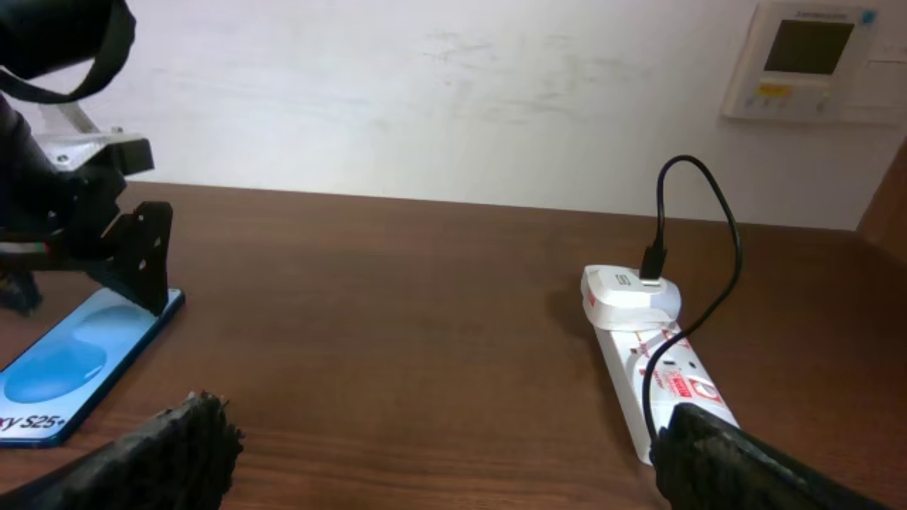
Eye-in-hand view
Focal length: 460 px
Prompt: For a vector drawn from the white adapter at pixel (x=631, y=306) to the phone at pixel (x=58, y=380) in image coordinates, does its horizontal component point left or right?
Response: Left

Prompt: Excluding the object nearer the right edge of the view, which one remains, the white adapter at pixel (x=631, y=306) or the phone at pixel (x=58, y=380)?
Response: The phone

